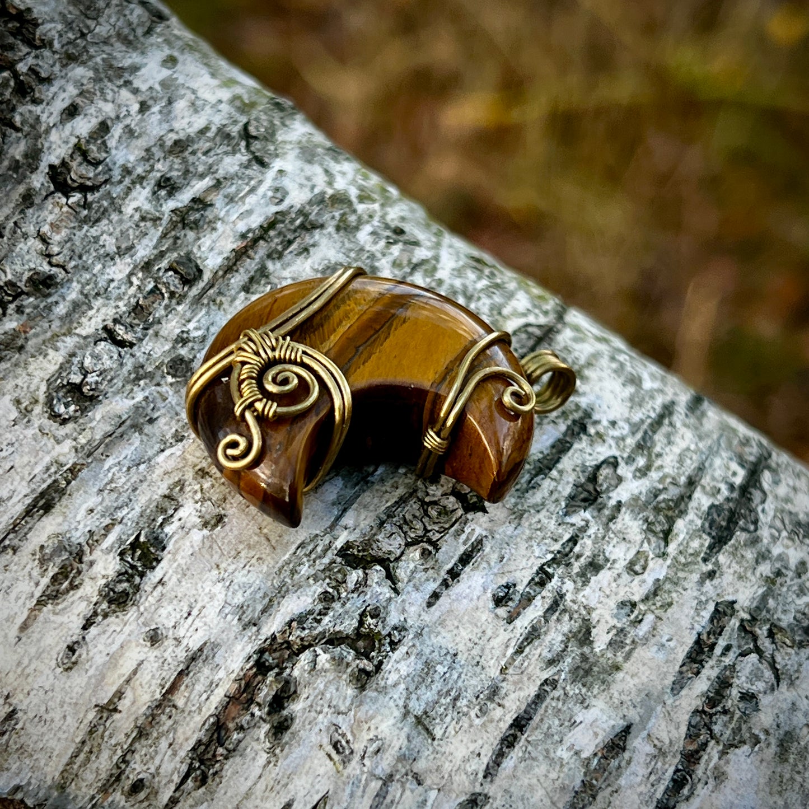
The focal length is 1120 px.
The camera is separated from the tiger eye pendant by 10.4 centimetres.
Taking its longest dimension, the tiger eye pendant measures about 3.6 centimetres.
